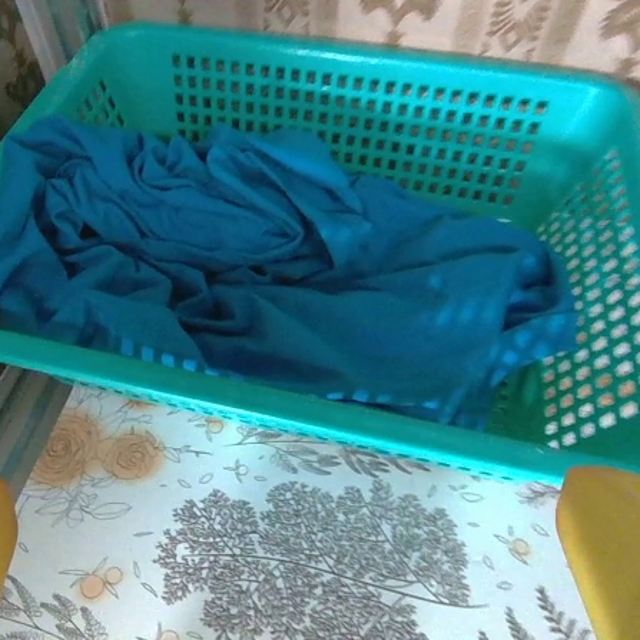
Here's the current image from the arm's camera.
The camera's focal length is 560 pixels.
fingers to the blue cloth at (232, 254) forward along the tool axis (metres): 0.231
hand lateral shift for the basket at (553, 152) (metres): right 0.178
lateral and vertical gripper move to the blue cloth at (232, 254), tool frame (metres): left 0.027, down 0.046
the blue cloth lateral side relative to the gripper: left
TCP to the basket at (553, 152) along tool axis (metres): 0.295
